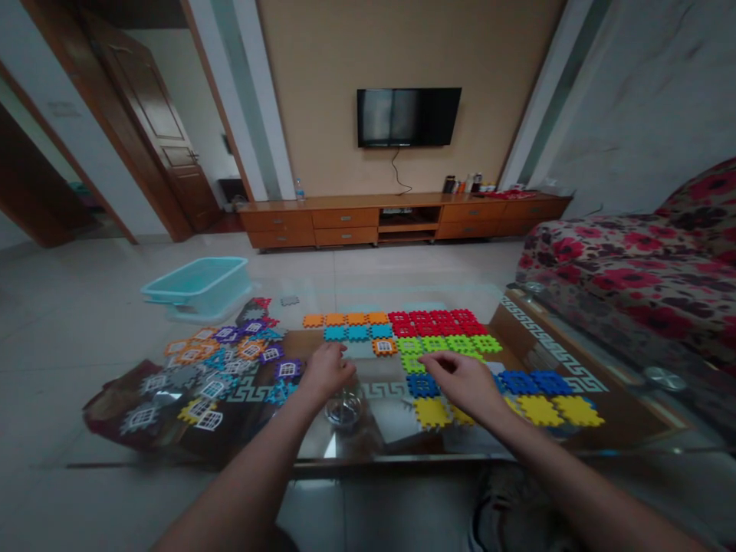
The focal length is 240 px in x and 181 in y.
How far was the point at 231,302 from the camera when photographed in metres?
0.680

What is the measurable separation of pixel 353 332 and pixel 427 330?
180 millimetres

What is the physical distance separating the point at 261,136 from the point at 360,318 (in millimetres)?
1911

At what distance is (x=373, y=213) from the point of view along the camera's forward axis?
1816 mm

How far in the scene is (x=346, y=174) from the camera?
195.3 centimetres

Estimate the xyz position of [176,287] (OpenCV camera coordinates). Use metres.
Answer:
(-0.482, 0.040, 0.571)

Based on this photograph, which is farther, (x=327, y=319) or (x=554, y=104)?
(x=554, y=104)

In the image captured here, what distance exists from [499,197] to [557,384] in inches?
74.11

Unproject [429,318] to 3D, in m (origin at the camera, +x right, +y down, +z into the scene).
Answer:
(0.160, 0.148, 0.631)

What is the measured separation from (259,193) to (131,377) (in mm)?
1849

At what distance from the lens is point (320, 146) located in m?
1.805

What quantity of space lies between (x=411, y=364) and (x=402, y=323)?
5.64 inches

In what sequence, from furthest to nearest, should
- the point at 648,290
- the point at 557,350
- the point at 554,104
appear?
the point at 554,104 > the point at 648,290 > the point at 557,350

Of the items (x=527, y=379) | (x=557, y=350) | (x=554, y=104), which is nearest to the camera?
(x=527, y=379)

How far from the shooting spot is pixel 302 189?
1990mm

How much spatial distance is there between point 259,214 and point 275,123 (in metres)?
0.811

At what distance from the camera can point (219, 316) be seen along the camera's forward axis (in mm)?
638

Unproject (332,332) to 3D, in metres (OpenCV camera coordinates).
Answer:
(-0.088, 0.182, 0.580)

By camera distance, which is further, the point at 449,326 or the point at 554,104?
the point at 554,104

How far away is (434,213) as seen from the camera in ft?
7.358

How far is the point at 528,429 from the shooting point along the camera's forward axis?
27.4cm

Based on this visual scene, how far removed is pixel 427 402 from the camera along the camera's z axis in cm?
41.4

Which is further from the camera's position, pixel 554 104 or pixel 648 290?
pixel 554 104
